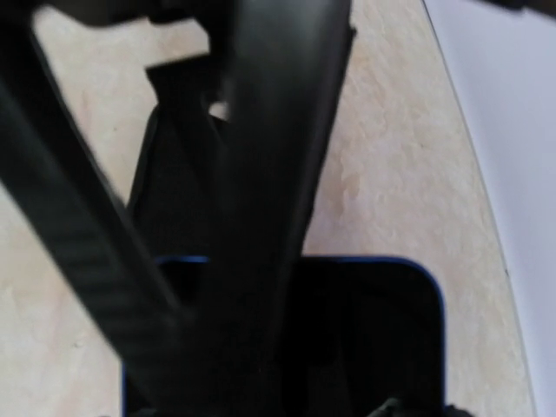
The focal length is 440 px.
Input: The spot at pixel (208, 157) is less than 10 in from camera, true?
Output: Yes.
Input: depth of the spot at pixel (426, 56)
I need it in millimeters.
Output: 498 mm.
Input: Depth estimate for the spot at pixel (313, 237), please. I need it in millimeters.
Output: 306 mm.
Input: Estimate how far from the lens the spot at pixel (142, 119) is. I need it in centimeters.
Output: 26.7 cm.
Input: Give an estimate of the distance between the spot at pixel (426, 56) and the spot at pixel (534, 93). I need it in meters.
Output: 0.134 m.
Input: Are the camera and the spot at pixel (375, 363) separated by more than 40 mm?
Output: Yes.
